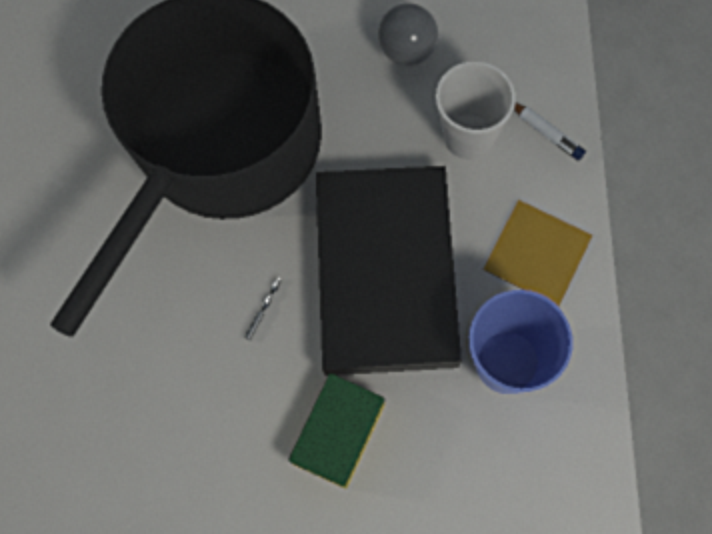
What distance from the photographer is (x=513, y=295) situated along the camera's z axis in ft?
2.615

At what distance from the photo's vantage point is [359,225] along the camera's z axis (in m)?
0.888

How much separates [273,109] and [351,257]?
0.656 feet

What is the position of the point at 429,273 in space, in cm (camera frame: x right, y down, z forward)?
(7.1, 0.6, 87.0)

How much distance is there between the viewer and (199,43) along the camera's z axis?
958 millimetres

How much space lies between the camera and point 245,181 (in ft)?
2.771

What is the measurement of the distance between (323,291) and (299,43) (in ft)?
0.801

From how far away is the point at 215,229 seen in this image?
93.2cm

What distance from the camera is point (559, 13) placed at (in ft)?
3.251

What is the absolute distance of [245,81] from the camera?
3.204 feet

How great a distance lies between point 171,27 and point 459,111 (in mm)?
306

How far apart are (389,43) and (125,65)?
10.45 inches

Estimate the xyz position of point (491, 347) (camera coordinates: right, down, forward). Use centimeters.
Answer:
(13.4, 7.9, 88.0)

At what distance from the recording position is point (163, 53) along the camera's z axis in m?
0.941
